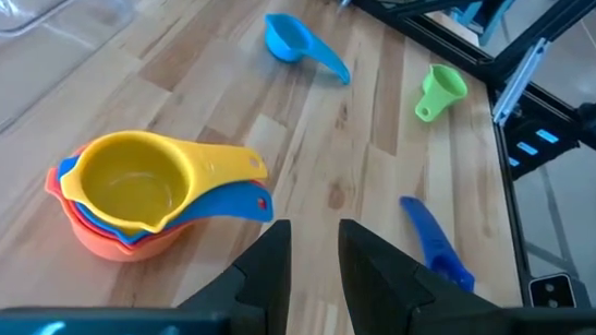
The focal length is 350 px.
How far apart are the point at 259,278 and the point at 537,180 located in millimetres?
2851

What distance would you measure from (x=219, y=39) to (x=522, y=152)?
26.37 inches

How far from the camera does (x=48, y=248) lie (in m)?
0.24

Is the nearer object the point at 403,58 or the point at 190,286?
the point at 190,286

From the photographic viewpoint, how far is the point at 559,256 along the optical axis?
2.06m

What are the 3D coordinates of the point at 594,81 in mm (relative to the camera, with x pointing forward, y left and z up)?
(3388, -2773, 805)

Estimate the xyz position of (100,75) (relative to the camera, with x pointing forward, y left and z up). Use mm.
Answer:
(329, 187, 87)

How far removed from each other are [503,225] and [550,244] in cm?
205.6

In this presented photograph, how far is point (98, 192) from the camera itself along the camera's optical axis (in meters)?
0.23

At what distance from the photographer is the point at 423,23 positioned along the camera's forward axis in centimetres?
66.0

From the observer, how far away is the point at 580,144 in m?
0.72

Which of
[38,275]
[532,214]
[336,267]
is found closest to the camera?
[38,275]

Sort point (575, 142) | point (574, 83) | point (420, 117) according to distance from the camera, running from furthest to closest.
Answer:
point (574, 83) → point (575, 142) → point (420, 117)

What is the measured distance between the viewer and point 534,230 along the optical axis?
6.874 ft

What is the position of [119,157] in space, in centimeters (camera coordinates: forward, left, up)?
(24.2, 12.5, 0.7)

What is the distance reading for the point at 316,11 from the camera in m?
0.56

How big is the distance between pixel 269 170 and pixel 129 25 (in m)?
0.22

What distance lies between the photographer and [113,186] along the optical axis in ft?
0.80

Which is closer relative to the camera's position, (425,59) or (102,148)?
(102,148)

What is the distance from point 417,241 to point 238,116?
0.776 ft

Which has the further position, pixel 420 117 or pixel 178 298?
pixel 420 117

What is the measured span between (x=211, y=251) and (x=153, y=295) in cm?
5.5

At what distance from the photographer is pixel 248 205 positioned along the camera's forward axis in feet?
0.86
